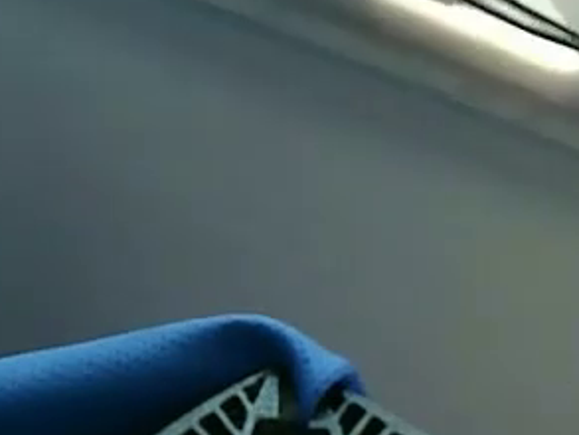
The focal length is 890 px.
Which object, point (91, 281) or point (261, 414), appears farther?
point (91, 281)

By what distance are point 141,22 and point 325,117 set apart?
77 mm

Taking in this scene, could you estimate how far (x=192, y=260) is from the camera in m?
0.410

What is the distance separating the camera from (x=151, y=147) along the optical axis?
38.0cm

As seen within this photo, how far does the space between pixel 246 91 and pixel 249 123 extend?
0.57 inches

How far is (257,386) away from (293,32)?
0.724 ft

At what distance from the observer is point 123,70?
35.9 centimetres

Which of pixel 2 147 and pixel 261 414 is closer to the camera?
pixel 261 414

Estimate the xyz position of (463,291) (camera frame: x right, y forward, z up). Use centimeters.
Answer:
(7.7, 38.8, -3.3)

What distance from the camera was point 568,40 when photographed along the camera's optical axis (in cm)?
32.1

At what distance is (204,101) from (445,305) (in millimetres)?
138

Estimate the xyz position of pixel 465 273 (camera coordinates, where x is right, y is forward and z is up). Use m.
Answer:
(0.076, 0.382, -0.024)

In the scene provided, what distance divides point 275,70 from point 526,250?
0.419 ft

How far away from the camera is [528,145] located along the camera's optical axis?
0.338 m

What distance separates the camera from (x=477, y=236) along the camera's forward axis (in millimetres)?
369

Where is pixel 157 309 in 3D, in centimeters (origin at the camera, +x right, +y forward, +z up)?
(-6.3, 43.1, -4.4)

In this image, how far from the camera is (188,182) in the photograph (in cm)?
38.7

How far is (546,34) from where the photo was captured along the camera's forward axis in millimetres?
323

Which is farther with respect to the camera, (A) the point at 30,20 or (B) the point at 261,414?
(A) the point at 30,20

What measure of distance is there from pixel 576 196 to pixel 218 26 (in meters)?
0.153

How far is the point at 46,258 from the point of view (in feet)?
1.401
